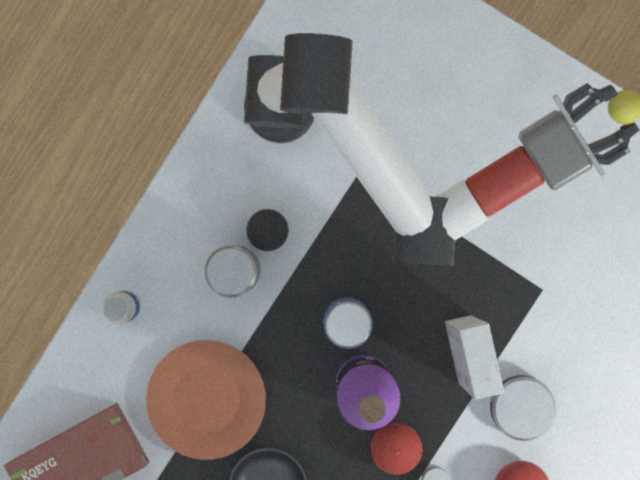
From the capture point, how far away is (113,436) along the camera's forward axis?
1813 mm

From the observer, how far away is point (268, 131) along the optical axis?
5.971 ft

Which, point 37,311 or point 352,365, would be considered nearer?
point 352,365

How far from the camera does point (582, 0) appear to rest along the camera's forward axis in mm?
2685

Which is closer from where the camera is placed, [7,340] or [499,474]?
[499,474]

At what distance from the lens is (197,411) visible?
184.9 cm

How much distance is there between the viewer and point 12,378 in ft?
8.800

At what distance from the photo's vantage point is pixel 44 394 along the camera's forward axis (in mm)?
1853

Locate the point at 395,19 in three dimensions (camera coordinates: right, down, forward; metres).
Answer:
(0.102, -0.298, 1.856)

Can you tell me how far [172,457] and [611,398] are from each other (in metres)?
0.597

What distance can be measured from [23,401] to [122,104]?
961 mm

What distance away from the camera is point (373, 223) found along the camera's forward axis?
1854mm

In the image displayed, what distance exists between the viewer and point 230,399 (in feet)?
6.067

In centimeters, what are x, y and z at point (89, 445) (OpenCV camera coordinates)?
(-30.4, 27.1, 181.3)

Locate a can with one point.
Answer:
(523, 408)

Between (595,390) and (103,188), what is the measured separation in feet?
3.898

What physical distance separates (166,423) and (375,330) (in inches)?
12.08

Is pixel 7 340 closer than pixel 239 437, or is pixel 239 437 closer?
pixel 239 437
